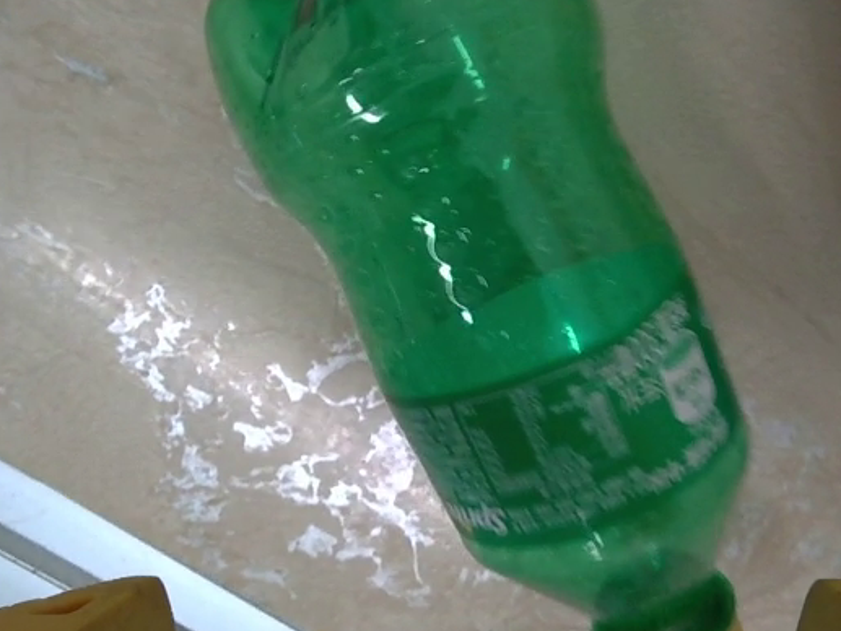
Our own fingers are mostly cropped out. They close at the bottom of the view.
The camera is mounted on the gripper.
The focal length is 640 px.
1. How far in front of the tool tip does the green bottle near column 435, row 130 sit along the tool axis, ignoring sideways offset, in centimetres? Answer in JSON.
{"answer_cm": 3.4}
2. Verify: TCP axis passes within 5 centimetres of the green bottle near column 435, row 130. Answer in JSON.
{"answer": false}
